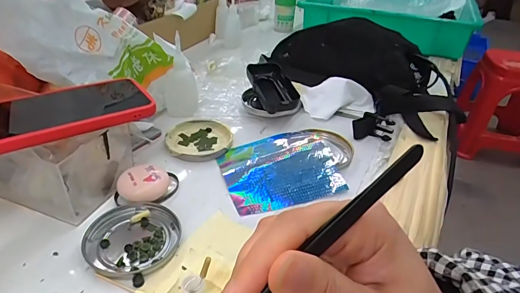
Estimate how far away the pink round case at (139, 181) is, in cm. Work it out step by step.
Opposite edges: (116, 183), (169, 183)
True span: about 5.3 cm
Span in the image = 169 - 116 = 53 px
Focal length: about 360 px
Distance from the camera = focal length * true span / span in the image = 360 * 5.3 / 53 = 36.0 cm
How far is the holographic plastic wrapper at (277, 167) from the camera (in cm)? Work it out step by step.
Opposite edges: (225, 183), (353, 151)
True span: about 14.8 cm
Span in the image = sqrt((353 - 225)^2 + (183 - 151)^2) = 132 px
Distance from the camera = focal length * true span / span in the image = 360 * 14.8 / 132 = 40.4 cm
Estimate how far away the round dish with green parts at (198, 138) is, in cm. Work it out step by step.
Opposite edges: (164, 141), (233, 139)
True span: about 8.5 cm
Span in the image = sqrt((233 - 164)^2 + (141 - 139)^2) = 69 px
Distance from the camera = focal length * true span / span in the image = 360 * 8.5 / 69 = 44.3 cm
